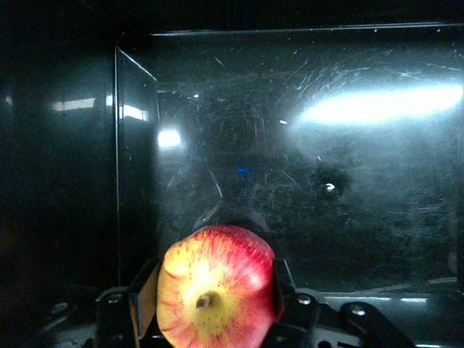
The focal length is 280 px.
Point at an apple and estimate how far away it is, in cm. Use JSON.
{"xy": [214, 304], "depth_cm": 13.6}
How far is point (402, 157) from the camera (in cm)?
18.6
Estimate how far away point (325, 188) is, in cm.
19.0
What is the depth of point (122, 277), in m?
0.204
